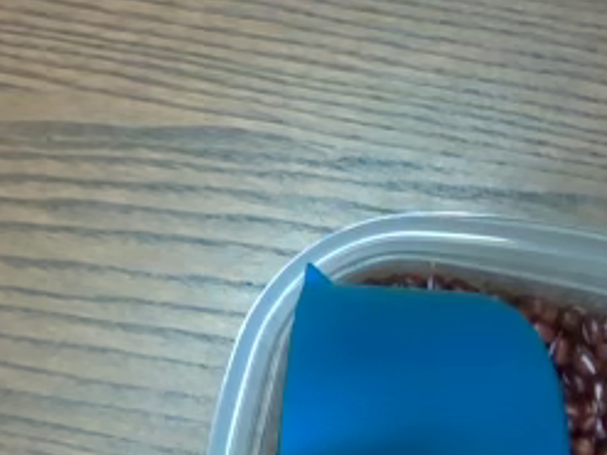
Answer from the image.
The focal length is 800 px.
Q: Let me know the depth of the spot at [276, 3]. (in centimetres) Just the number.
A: 25.8
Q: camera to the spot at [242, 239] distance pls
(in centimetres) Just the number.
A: 25.0
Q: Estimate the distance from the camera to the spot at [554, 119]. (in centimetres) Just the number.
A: 24.6
